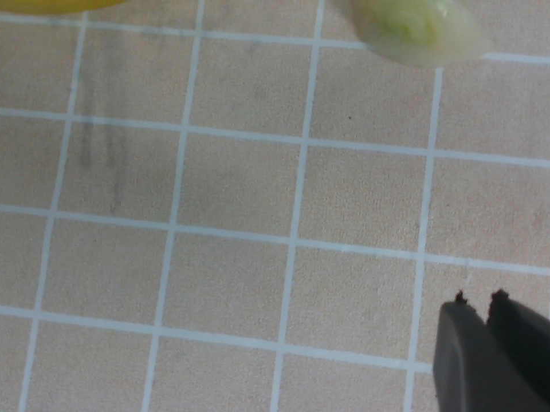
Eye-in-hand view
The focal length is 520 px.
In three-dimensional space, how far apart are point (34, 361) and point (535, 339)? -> 0.180 m
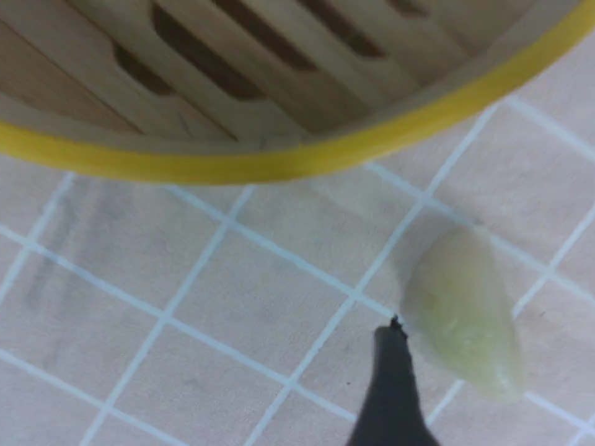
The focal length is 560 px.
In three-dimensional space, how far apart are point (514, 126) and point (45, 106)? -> 0.131 m
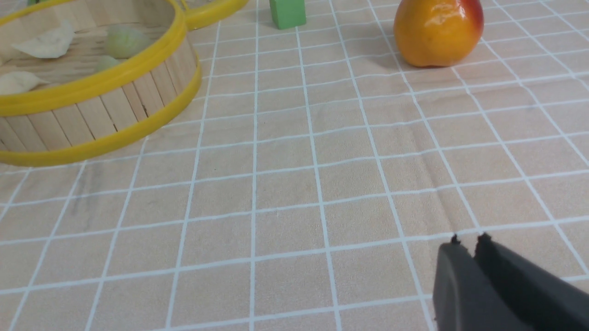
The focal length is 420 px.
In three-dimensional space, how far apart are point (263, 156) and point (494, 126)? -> 0.185 m
